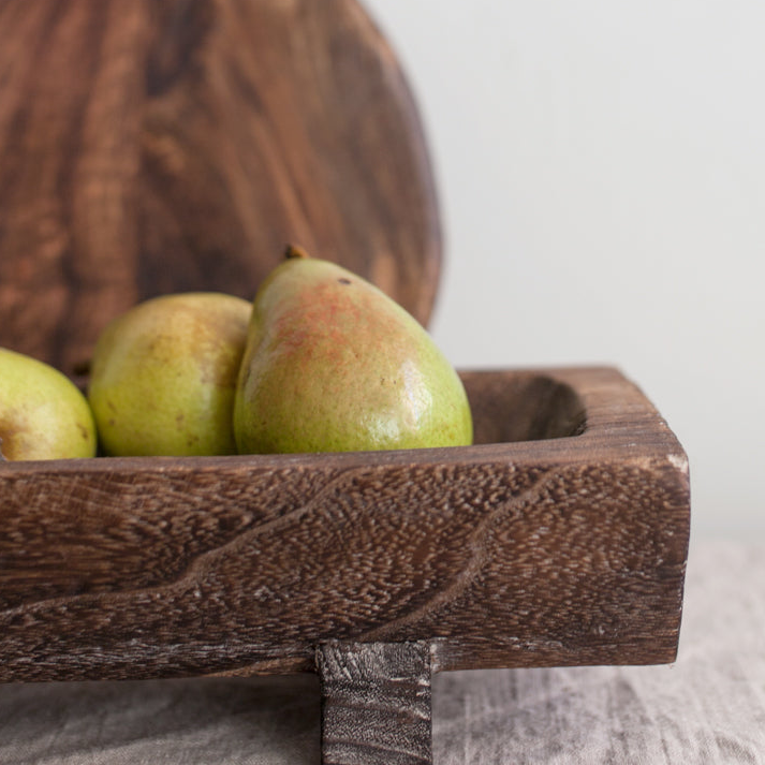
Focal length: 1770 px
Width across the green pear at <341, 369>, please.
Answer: 71 millimetres wide.
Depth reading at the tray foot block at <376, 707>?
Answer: I'd say 500 millimetres.
